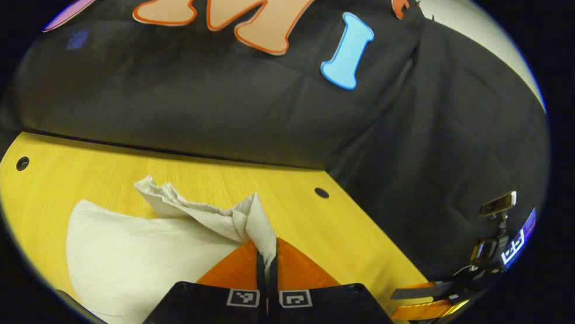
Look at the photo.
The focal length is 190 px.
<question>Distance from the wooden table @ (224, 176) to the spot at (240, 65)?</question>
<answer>28.3 cm</answer>
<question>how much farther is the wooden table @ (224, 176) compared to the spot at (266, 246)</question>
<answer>30.1 cm</answer>
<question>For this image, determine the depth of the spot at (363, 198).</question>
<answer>83.2 cm</answer>
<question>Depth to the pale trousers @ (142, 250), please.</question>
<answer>16.2 cm</answer>
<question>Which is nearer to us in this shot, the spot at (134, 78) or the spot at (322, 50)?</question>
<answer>the spot at (134, 78)</answer>
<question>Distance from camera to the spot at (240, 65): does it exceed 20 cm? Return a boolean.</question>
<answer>true</answer>
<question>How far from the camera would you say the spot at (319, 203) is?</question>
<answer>50.3 cm</answer>
